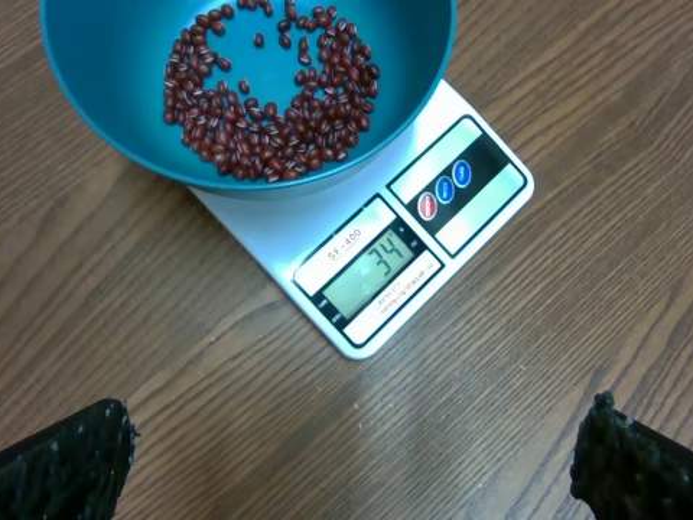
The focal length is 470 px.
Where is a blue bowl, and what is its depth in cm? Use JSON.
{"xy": [110, 36], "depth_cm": 21.6}
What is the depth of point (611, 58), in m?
0.314
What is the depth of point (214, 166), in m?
0.236
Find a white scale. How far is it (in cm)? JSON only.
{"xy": [364, 237], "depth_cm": 25.8}
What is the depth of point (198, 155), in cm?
23.6
